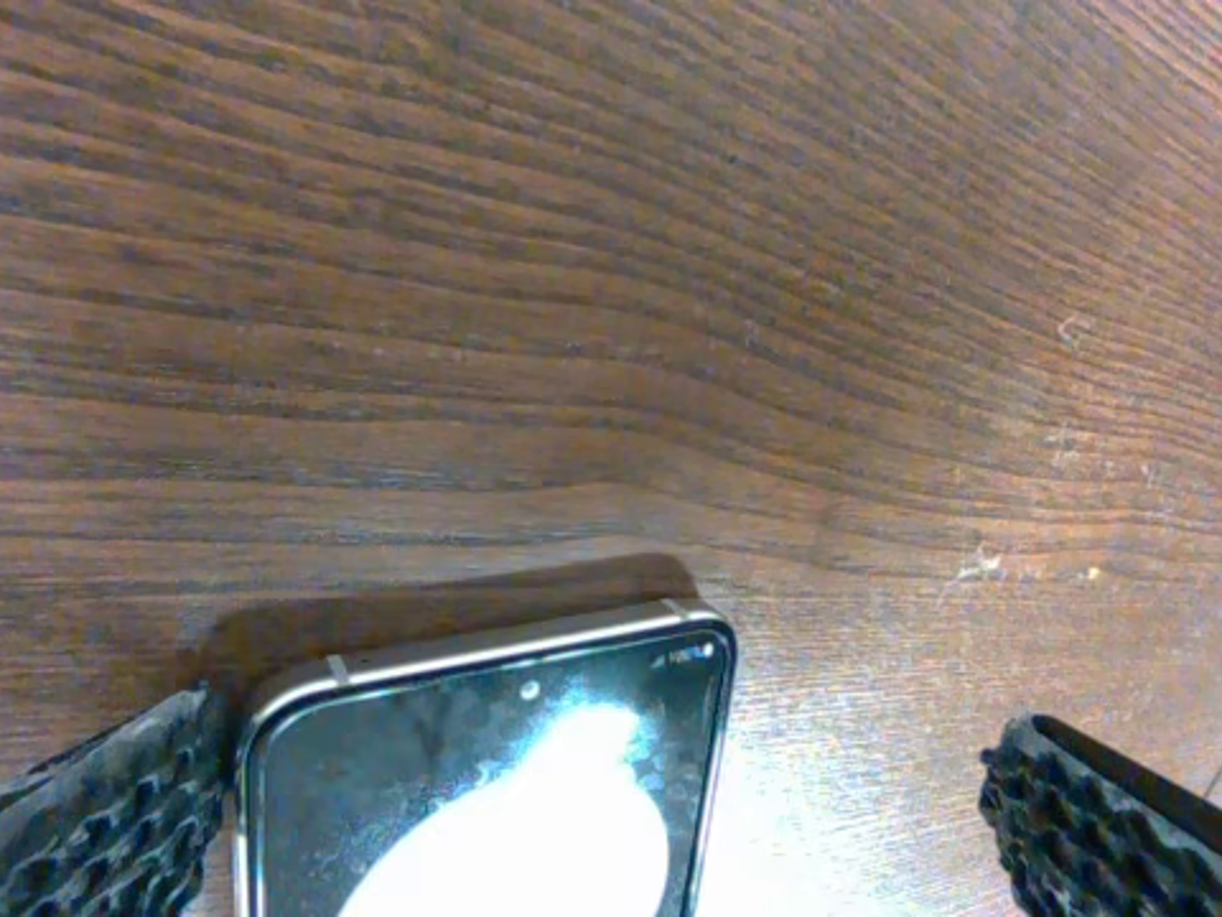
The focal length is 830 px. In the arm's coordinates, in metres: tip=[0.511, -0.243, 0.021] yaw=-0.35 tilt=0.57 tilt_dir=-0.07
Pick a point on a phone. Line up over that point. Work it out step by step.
Phone: pixel (479, 765)
Going straight down, the gripper lands at: (541, 672)
Error right in the image ≈ -0.009 m
Error up in the image ≈ -0.012 m
Image right, in the arm's axes = (cos(yaw), sin(yaw)) = (cos(-0.35), sin(-0.35)) = (0.939, -0.343)
Image up, in the arm's axes = (-sin(yaw), cos(yaw)) = (0.343, 0.939)
Move = error right × image right + error up × image up = -0.009 × (0.939, -0.343) + (-0.012) × (0.343, 0.939) = (-0.013, -0.008) m
New position = tip + move = (0.511, -0.243) + (-0.013, -0.008) = (0.498, -0.251) m
Distance to move = √((-0.013)² + (-0.008)²) = 0.015 m
Lined up to begin with (within 0.02 m)? 0.015 < 0.02, so yes
